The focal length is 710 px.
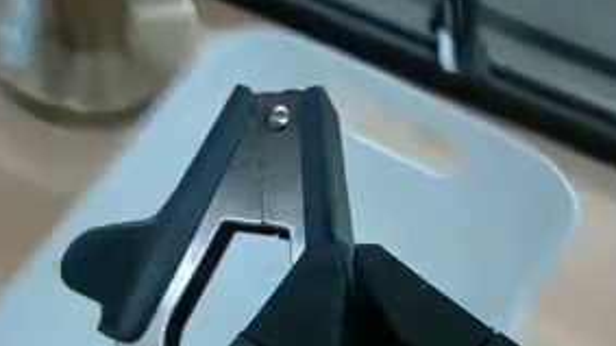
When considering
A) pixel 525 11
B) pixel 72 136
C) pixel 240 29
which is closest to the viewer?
pixel 72 136

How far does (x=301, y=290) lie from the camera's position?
0.284 feet

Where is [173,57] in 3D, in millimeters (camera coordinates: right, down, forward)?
(-64, -55, 336)

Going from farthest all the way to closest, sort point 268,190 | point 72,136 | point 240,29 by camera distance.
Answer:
point 240,29
point 72,136
point 268,190

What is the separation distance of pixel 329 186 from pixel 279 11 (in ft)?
0.886

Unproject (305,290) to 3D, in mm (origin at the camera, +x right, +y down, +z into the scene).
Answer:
(0, 14, 87)

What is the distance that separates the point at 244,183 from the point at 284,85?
132 millimetres

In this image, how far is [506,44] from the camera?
4.806 ft

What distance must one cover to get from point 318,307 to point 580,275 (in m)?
0.261

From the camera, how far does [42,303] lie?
204mm

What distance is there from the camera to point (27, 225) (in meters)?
0.292

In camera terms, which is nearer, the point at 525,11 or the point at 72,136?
the point at 72,136

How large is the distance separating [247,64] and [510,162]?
0.334 feet

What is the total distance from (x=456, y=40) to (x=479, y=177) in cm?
12.6

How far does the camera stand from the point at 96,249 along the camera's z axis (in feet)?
0.460

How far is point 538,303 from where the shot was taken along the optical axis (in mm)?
301

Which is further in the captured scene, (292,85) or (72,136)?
(72,136)

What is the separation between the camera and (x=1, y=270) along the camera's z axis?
10.96 inches

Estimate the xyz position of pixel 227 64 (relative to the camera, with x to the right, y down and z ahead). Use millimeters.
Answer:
(-29, -39, 254)

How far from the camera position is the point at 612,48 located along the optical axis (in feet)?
4.913

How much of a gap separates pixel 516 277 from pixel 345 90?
0.090 m

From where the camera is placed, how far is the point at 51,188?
304 millimetres

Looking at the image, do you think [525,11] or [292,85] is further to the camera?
[525,11]
